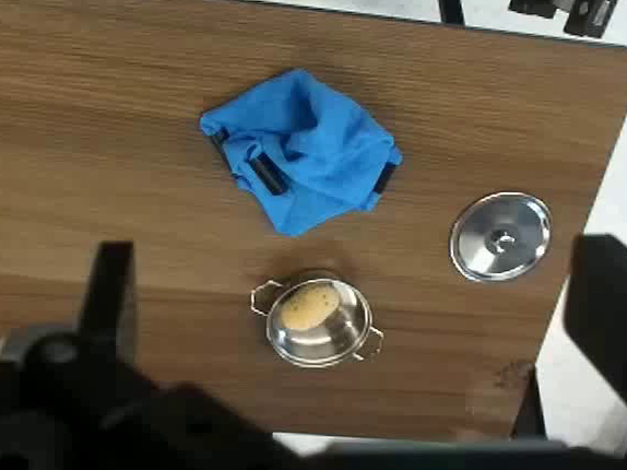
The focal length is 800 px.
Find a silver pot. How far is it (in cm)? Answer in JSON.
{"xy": [315, 308], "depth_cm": 76.5}
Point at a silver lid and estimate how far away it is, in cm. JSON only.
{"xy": [499, 237], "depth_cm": 75.7}
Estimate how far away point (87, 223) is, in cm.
72.8
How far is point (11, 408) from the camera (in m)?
0.111
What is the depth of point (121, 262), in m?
0.143
